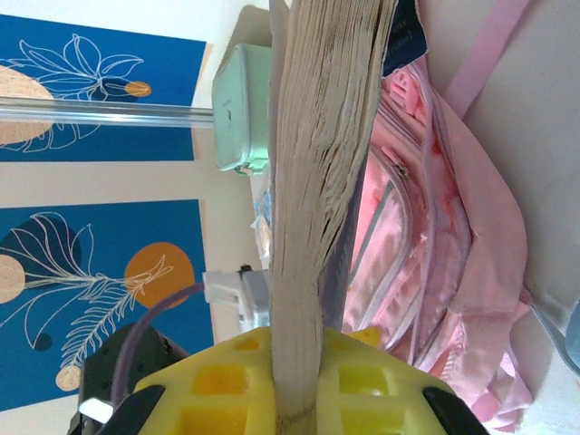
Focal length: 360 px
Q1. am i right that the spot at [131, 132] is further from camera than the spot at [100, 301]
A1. Yep

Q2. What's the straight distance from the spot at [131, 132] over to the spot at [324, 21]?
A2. About 96 cm

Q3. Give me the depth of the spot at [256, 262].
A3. About 95 cm

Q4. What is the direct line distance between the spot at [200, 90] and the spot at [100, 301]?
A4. About 56 cm

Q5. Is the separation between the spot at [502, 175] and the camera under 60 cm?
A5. Yep

